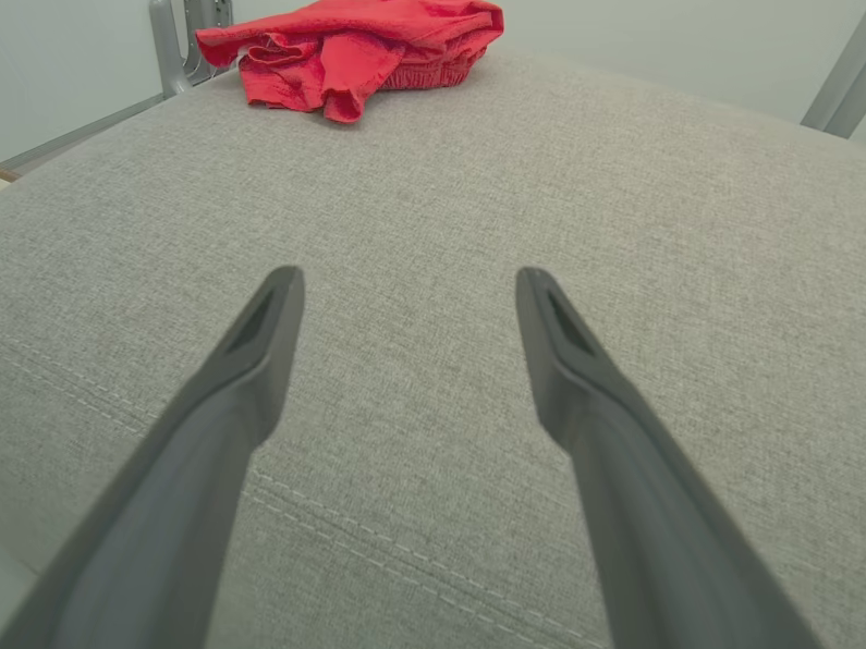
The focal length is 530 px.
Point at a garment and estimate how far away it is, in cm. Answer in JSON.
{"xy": [337, 50], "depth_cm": 35.3}
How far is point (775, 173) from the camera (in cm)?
34.3
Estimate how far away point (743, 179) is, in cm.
33.1
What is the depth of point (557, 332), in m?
0.084
